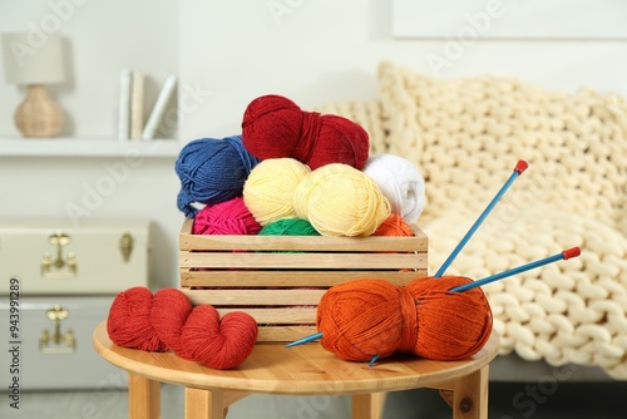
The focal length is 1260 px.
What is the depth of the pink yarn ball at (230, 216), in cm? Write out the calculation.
Edge pixels: (192, 226), (261, 226)
Real size ≈ 8.5 cm
Size in the image = 261 − 192 = 69 px
Distance = focal length × real size ÷ size in the image = 1260 × 8.5 ÷ 69 = 155.2 cm
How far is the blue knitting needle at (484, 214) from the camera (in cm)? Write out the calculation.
Edge pixels: (525, 161), (439, 277)
Real size ≈ 17.5 cm
Size in the image = √((525 − 439)² + (277 − 161)²) = 144 px
Distance = focal length × real size ÷ size in the image = 1260 × 17.5 ÷ 144 = 153.1 cm
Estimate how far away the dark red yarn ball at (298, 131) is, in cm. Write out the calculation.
Edge pixels: (241, 123), (369, 145)
Real size ≈ 16.4 cm
Size in the image = √((369 − 241)² + (145 − 123)²) = 130 px
Distance = focal length × real size ÷ size in the image = 1260 × 16.4 ÷ 130 = 159.0 cm
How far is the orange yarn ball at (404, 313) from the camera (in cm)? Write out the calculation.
Edge pixels: (316, 320), (492, 318)
Real size ≈ 20.1 cm
Size in the image = √((492 − 316)² + (320 − 318)²) = 176 px
Distance = focal length × real size ÷ size in the image = 1260 × 20.1 ÷ 176 = 143.9 cm
